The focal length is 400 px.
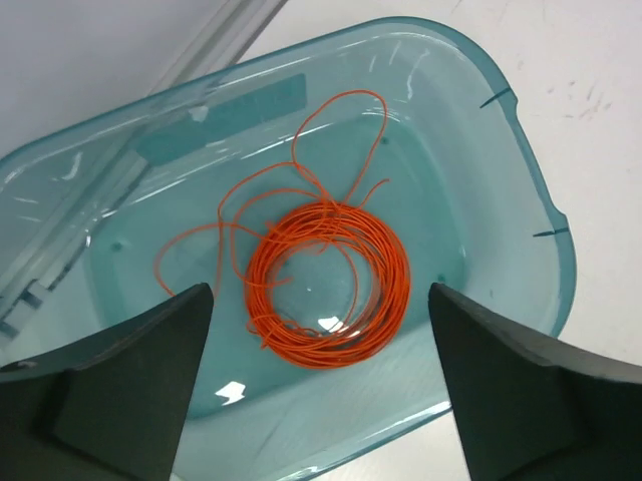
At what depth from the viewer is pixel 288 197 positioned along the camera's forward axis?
0.332 meters

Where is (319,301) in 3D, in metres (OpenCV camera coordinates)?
(0.010, 0.042, 0.329)

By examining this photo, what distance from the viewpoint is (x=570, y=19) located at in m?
0.350

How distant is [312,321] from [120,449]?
0.819 ft

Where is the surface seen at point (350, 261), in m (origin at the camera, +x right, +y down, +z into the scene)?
(0.036, 0.008, 0.330)

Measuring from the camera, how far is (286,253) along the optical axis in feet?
1.074

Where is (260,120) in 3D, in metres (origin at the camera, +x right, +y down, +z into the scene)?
(-0.037, -0.102, 0.304)

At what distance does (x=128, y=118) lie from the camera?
0.251 m

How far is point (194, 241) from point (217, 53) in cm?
16.5

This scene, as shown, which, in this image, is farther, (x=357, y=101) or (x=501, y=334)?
(x=357, y=101)

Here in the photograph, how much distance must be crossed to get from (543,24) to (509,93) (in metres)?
0.164

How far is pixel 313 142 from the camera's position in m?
0.332

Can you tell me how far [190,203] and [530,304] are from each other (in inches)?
10.86

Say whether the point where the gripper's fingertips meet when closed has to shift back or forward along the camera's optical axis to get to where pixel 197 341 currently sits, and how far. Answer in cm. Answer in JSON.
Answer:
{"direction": "back", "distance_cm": 2.0}

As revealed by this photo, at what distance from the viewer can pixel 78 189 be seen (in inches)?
11.12

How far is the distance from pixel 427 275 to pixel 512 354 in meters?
0.262

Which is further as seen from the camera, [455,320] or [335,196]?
[335,196]

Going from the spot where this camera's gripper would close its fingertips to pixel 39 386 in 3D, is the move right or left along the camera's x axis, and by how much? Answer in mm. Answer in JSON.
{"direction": "left", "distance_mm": 39}

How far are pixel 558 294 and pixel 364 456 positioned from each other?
0.668 ft

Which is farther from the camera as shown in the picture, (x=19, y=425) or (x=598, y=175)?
(x=598, y=175)

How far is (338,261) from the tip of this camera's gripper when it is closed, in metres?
0.183

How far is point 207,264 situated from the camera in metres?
0.330

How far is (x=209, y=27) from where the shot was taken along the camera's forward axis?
0.343 m

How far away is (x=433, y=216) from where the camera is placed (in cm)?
33.7

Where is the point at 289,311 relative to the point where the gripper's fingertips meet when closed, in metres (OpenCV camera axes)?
(-0.014, 0.033, 0.178)

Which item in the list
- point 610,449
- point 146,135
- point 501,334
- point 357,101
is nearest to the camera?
point 610,449

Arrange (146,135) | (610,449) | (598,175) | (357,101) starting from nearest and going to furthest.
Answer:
1. (610,449)
2. (146,135)
3. (357,101)
4. (598,175)
